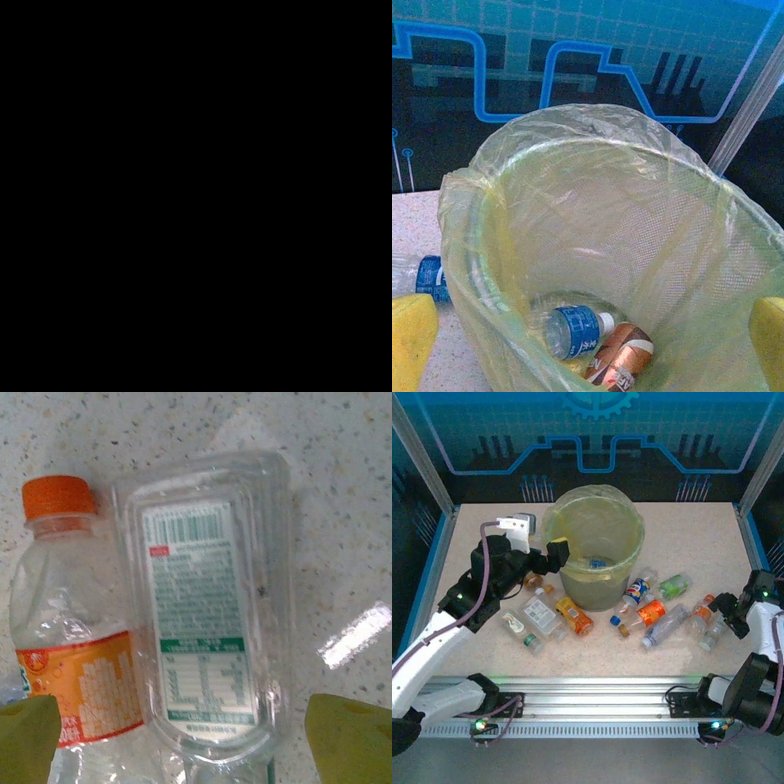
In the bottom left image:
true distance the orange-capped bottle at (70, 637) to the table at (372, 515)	13 centimetres
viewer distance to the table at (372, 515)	14 centimetres
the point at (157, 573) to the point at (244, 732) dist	6 centimetres
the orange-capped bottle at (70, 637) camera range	12 centimetres
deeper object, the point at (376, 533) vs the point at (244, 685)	the point at (376, 533)
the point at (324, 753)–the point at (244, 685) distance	3 centimetres
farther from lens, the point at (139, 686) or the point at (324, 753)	the point at (139, 686)
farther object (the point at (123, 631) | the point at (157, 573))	the point at (123, 631)
